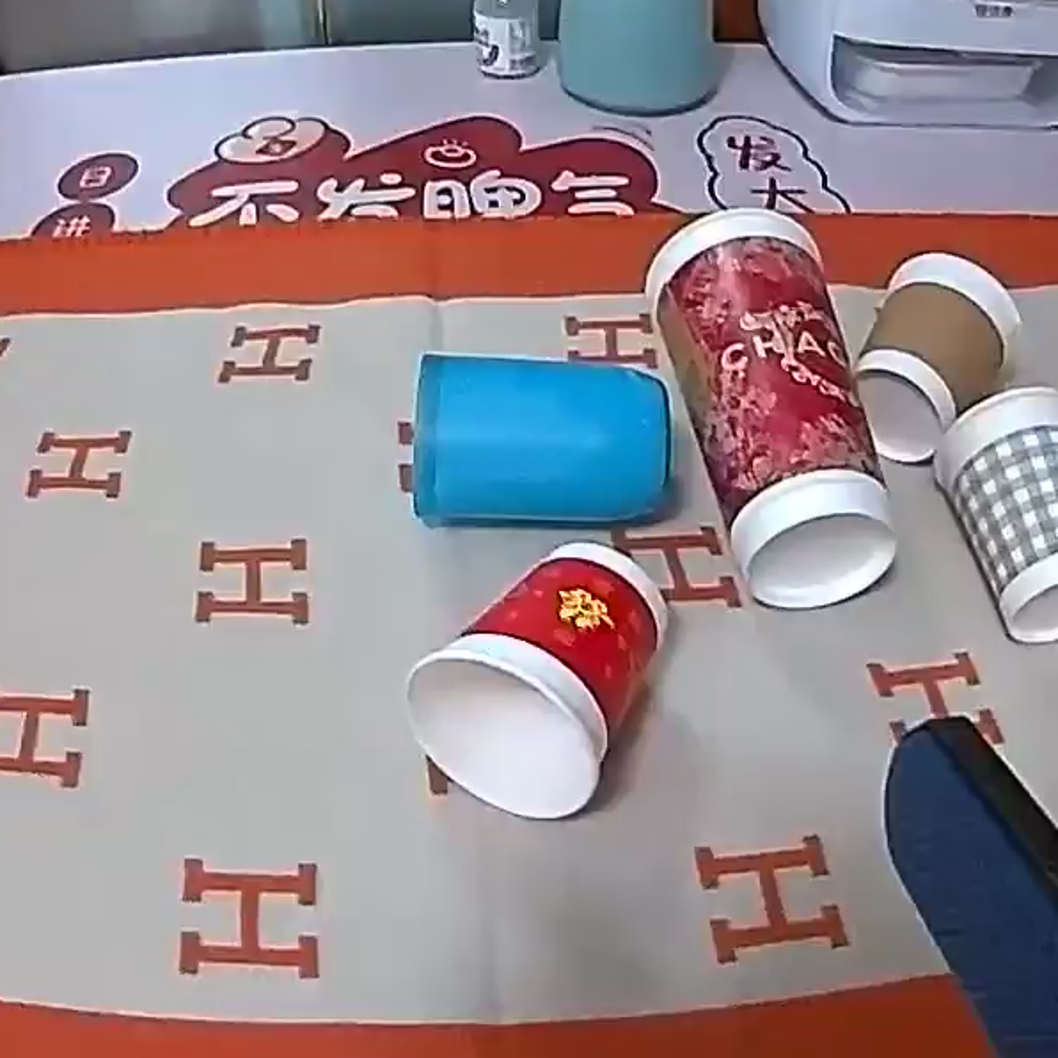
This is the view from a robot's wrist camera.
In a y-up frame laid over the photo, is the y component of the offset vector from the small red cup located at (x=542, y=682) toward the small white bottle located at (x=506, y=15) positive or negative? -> positive
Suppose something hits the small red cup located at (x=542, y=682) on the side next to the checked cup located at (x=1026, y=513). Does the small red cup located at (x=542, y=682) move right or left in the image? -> left
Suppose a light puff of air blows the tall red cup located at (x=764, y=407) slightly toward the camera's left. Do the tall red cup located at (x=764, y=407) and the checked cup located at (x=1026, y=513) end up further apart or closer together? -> further apart
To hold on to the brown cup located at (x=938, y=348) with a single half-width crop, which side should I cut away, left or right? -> left
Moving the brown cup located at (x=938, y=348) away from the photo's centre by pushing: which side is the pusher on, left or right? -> left
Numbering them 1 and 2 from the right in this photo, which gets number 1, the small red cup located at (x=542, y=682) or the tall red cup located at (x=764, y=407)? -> the tall red cup
